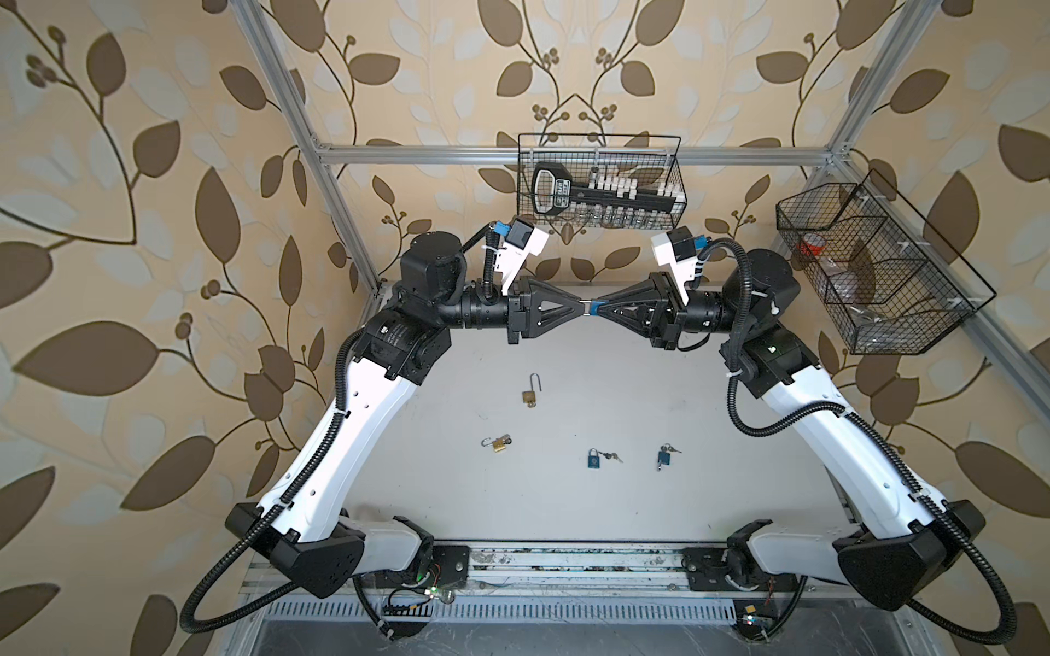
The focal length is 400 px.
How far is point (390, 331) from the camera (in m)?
0.44
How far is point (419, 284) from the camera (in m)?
0.44
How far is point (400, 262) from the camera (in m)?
0.43
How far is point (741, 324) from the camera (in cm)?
52.4
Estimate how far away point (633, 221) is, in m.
0.91
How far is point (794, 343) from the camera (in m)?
0.50
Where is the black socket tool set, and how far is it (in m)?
(611, 205), 0.874 m
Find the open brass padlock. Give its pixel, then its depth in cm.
(529, 397), 98.2 cm
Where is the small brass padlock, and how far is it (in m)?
(499, 445), 0.904 m
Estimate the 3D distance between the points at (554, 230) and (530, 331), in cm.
67.5
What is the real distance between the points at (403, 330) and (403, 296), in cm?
4.7
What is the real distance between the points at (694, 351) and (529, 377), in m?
0.50
